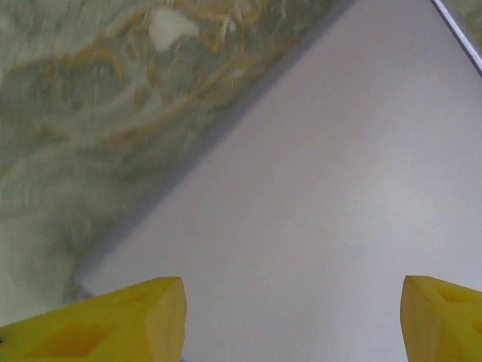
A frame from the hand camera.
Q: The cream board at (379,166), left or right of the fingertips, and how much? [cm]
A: right: 3.9
